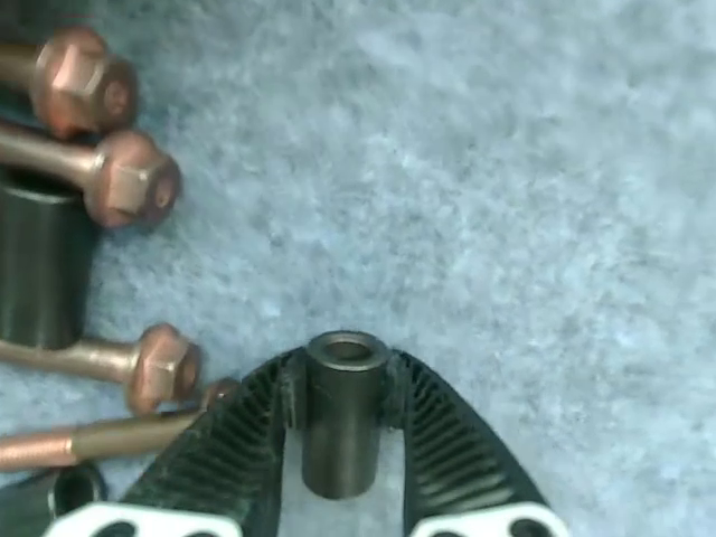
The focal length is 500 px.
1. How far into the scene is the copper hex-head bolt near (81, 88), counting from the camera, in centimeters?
The camera is 8.7 centimeters from the copper hex-head bolt near (81, 88).
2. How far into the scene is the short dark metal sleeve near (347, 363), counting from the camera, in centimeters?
The camera is 10.5 centimeters from the short dark metal sleeve near (347, 363).
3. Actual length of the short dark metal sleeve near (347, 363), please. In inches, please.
I'd put the short dark metal sleeve near (347, 363) at 1.5 inches.
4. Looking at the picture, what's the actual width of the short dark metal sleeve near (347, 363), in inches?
Approximately 0.6 inches.
